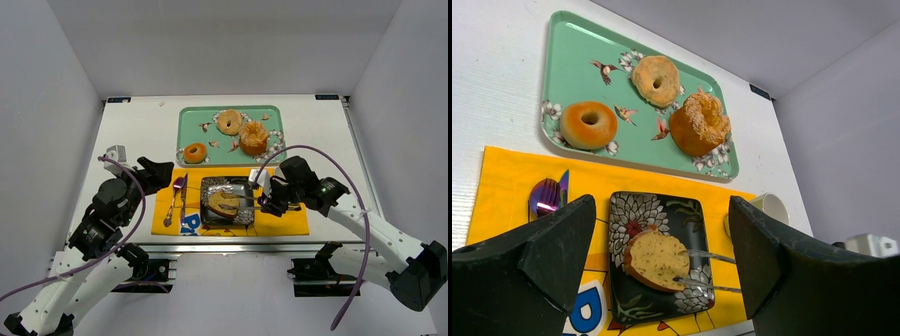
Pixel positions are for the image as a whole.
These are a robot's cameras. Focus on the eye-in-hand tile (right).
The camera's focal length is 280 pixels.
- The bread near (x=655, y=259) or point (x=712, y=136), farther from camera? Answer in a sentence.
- Of the bread near (x=655, y=259) and point (x=712, y=136), the one sitting further away is point (x=712, y=136).
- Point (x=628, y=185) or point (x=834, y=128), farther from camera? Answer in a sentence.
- Of point (x=628, y=185) and point (x=834, y=128), the one sitting further away is point (x=834, y=128).
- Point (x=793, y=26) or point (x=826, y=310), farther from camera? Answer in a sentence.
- Of point (x=793, y=26) and point (x=826, y=310), the one sitting further away is point (x=793, y=26).
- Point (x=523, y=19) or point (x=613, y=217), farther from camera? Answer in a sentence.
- Of point (x=523, y=19) and point (x=613, y=217), the one sitting further away is point (x=523, y=19).
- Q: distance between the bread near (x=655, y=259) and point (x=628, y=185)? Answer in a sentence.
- From the bread near (x=655, y=259) to point (x=628, y=185) it is 13.3 centimetres.
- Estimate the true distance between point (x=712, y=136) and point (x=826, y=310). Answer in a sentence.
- The distance from point (x=712, y=136) to point (x=826, y=310) is 49.6 centimetres.
